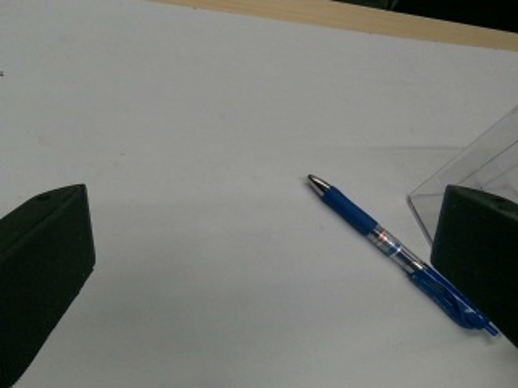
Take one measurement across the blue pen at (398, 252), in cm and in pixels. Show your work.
True span ≈ 13.9 cm
Edge pixels: (315, 176), (482, 329)
Apparent span = √((482 - 315)² + (329 - 176)²) = 226 px
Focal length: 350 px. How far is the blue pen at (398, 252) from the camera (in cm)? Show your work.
Distance from the camera = focal length × true span / apparent span = 350 × 13.9 / 226 = 21.5 cm
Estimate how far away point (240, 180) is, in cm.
23.1
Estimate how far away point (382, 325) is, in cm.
20.2
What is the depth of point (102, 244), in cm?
18.3
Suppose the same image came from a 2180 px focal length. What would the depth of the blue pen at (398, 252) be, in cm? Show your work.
Distance from the camera = focal length × true span / apparent span = 2180 × 13.9 / 226 = 134.1 cm
